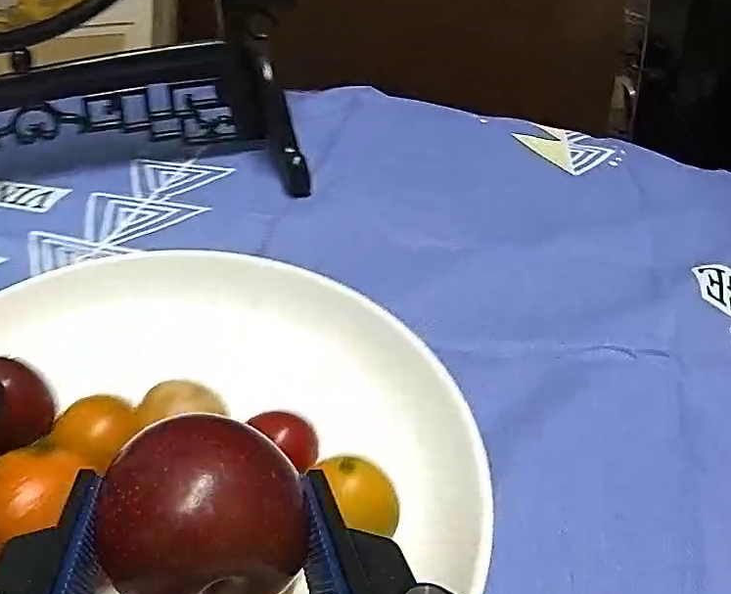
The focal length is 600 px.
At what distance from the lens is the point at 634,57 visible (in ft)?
3.081

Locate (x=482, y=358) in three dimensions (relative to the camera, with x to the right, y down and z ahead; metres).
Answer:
(0.059, 0.029, 0.294)

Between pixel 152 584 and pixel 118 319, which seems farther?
pixel 118 319

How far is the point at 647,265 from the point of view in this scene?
36.2cm

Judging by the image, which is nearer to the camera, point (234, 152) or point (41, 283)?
point (41, 283)

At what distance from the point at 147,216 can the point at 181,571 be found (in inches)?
13.08

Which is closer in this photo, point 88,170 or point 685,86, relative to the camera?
point 88,170

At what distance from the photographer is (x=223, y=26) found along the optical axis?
39.9 centimetres

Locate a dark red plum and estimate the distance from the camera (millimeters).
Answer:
[201, 515], 86 millimeters

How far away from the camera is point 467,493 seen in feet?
0.655

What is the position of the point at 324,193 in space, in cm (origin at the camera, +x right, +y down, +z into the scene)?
(-2.7, -7.2, 41.6)

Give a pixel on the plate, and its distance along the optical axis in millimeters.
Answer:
(298, 314), 276 millimeters

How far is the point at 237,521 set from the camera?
0.288 ft

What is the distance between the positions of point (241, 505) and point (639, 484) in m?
0.211

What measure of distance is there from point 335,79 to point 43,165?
76.9cm

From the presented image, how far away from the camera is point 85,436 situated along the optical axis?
0.618 feet

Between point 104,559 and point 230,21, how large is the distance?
0.396m

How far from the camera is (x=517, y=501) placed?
0.757ft

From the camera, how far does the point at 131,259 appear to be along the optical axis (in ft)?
0.923
